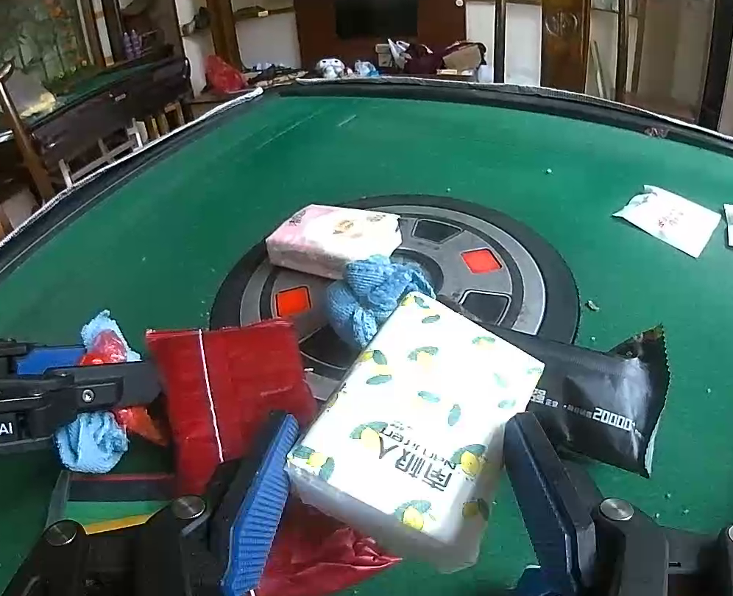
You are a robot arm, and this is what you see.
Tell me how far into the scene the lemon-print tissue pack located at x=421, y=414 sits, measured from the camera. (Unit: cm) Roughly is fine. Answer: 11 centimeters
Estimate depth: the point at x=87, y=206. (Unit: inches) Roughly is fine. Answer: 18 inches
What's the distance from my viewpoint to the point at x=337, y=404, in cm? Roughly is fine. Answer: 11 centimeters
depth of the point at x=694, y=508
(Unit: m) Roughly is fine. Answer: 0.14 meters
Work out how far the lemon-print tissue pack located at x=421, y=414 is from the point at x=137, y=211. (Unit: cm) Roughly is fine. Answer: 42 centimeters
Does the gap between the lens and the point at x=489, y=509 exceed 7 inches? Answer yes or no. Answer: no
